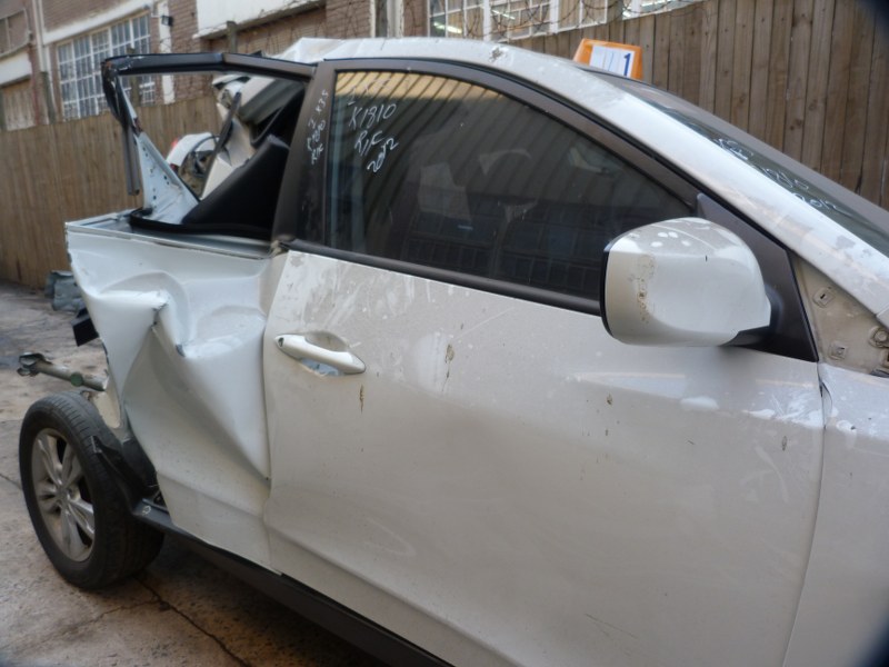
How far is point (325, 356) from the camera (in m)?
1.24
